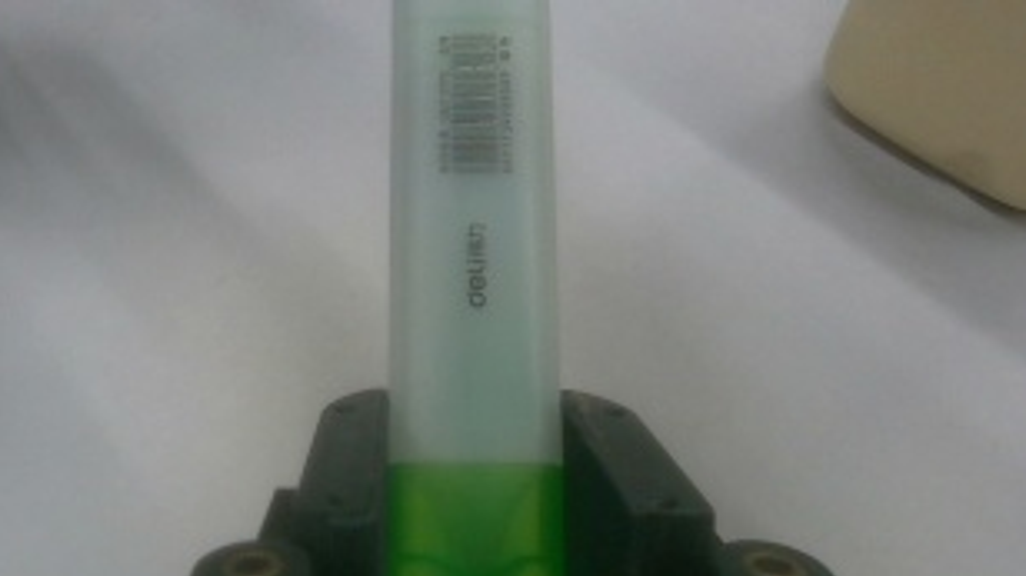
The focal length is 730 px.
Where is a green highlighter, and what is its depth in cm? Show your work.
Location: (474, 334)
Edge pixels: (391, 387), (557, 387)
Size in pixels = 557 - 391 = 166 px
Physical size ≈ 1.9 cm
Distance from the camera = focal length * physical size / size in pixels = 730 * 1.9 / 166 = 8.4 cm
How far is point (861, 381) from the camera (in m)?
0.17
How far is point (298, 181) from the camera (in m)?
0.21
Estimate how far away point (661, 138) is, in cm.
21.5
